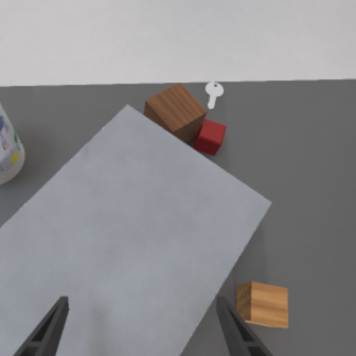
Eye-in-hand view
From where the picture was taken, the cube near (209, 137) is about 27.6 centimetres away.
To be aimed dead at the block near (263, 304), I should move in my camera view down.
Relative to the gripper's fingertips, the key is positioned 8.0 centimetres to the right, 9.4 centimetres up and 23.6 centimetres forward.
